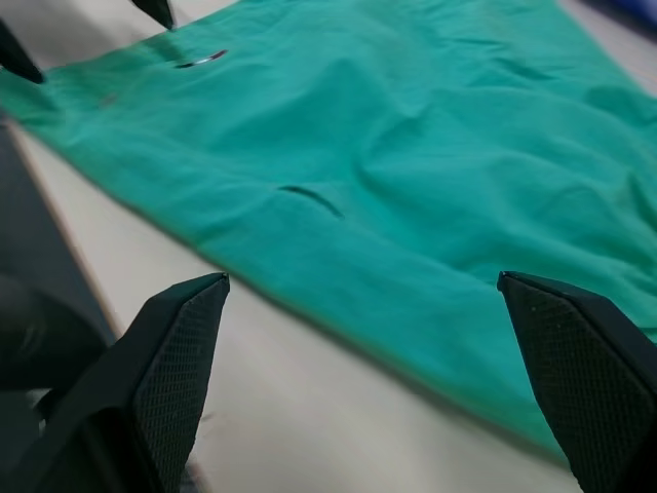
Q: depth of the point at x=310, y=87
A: 222 millimetres
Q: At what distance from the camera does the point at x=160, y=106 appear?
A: 219 millimetres
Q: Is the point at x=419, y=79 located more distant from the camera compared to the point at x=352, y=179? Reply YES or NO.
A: YES
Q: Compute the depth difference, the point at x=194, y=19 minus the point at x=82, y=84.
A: 43 millimetres
